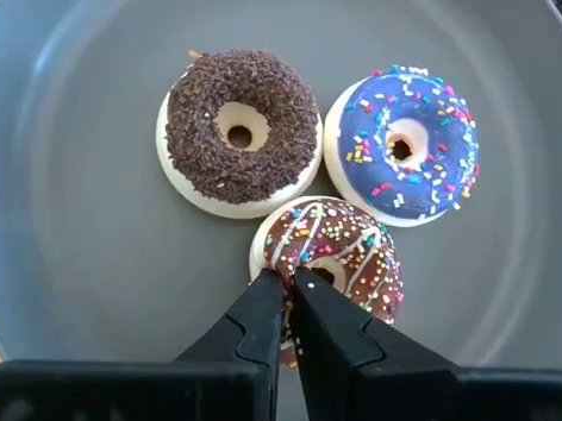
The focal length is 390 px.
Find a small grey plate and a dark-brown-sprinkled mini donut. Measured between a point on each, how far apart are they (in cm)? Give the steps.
Small grey plate: at (105, 268), depth ~ 10.9 cm
Dark-brown-sprinkled mini donut: at (239, 130), depth ~ 11.8 cm
Gap across the image ~ 5.6 cm
Depth gap = 11.8 - 10.9 = 0.9 cm
Distance = sqrt(gap across the image**2 + depth gap**2) = sqrt(5.6**2 + 0.9**2) = 5.7 cm
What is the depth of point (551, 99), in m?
0.13
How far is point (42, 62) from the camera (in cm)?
11.1
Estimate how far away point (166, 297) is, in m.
0.11
